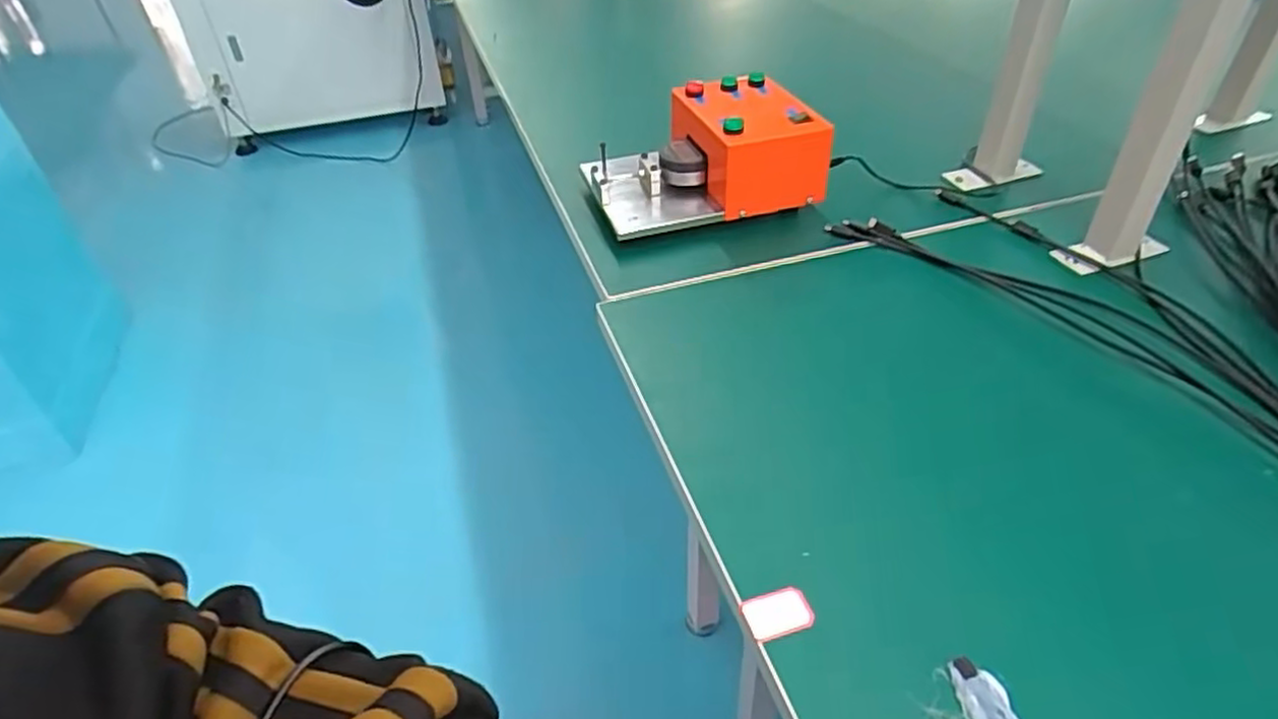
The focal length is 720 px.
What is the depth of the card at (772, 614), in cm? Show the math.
Opposite edges: (746, 624), (809, 603)
Actual span ≈ 3.6 cm
Span in pixels = √((809 - 746)² + (624 - 603)²) = 66 px
Distance = focal length · actual span / span in pixels = 720 · 3.6 / 66 = 39.3 cm
